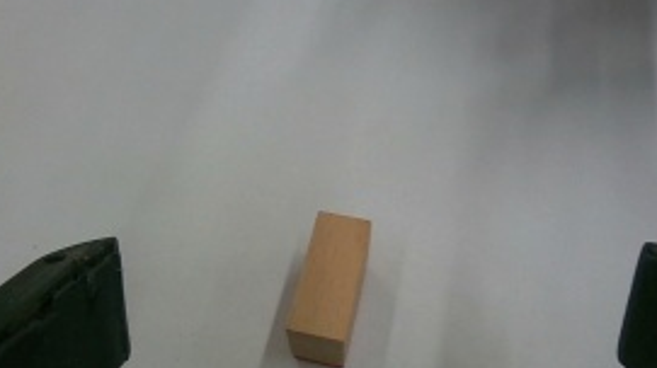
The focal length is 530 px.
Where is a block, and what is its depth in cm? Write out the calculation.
Pixel: (330, 286)
Edge pixels: (297, 281), (361, 296)
Size in the image = √((361 - 297)² + (296 - 281)²) = 66 px
Real size ≈ 1.7 cm
Depth = focal length × real size / size in the image = 530 × 1.7 / 66 = 13.7 cm
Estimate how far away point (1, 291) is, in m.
0.07
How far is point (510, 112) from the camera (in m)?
0.19
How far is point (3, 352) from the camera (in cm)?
6.1
